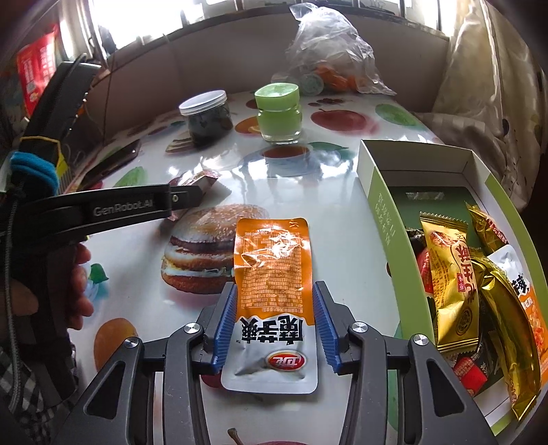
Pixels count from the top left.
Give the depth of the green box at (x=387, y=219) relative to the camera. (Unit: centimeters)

Roughly 12 cm from the viewpoint.

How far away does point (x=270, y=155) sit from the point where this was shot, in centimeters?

Depth: 22 cm.

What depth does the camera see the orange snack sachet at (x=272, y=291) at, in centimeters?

I'd say 12 cm.

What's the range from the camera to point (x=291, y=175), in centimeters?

Around 20 cm.

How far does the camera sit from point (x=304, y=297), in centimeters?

It's about 12 cm away.

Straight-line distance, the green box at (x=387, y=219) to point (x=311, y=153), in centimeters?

Straight line: 12 cm.

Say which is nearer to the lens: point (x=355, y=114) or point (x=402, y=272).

Closer: point (x=402, y=272)

